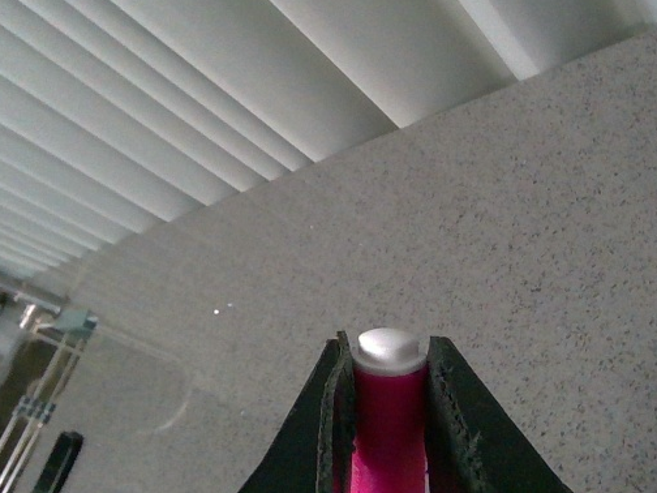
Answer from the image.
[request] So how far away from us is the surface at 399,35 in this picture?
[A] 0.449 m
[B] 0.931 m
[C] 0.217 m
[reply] A
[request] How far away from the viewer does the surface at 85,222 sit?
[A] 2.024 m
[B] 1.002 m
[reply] B
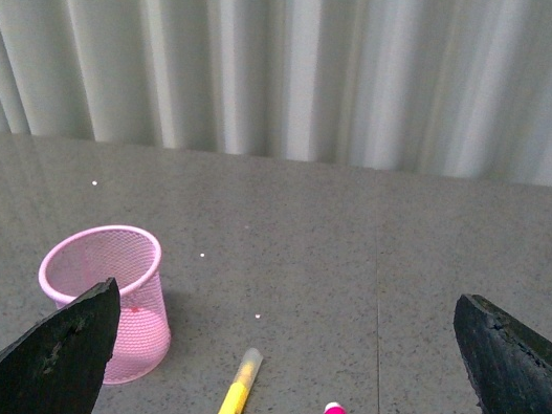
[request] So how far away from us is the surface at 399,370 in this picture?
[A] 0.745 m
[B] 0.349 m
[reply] B
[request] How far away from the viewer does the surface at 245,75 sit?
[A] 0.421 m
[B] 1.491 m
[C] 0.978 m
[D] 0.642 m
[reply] D
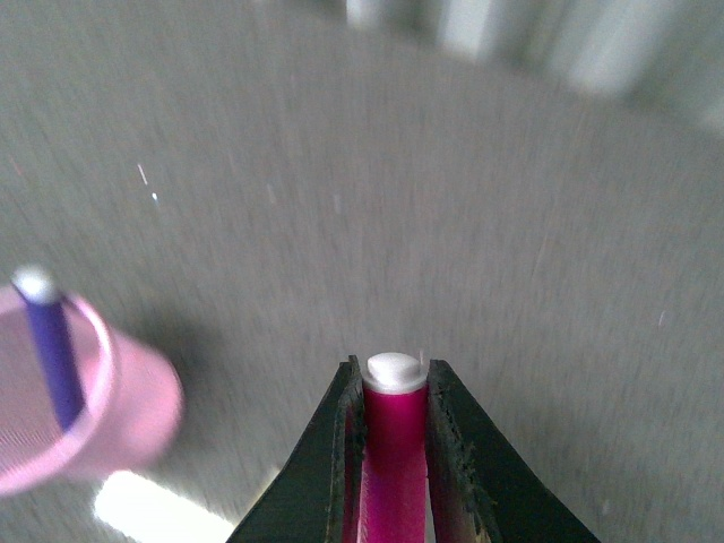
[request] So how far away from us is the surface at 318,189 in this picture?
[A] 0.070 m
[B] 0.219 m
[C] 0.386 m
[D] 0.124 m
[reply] C
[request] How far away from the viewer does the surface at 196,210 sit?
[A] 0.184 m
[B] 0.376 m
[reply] B
